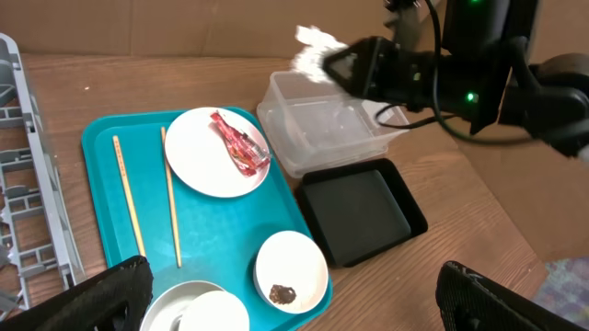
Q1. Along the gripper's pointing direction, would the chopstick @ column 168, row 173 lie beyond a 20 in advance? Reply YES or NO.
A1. NO

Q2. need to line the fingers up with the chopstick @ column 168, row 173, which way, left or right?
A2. Left

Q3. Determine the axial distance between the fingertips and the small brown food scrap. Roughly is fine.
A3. About 10 in

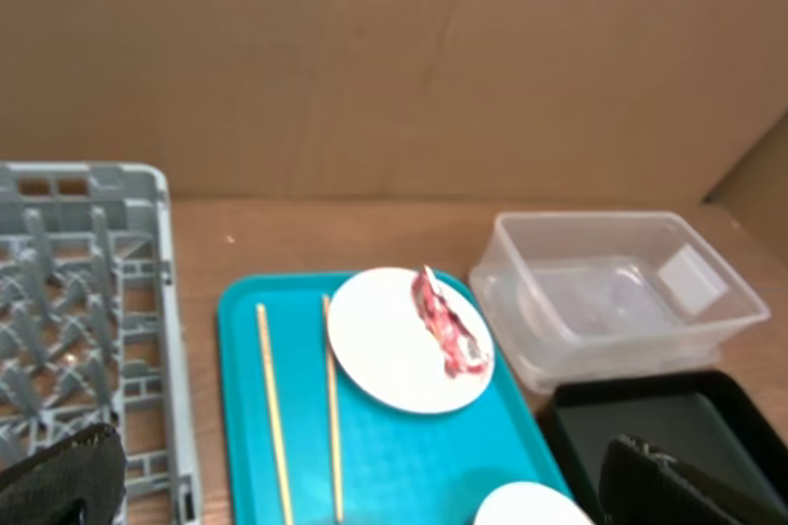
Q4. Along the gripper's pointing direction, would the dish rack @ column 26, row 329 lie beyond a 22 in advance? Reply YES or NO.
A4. NO

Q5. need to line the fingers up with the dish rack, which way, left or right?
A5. Left

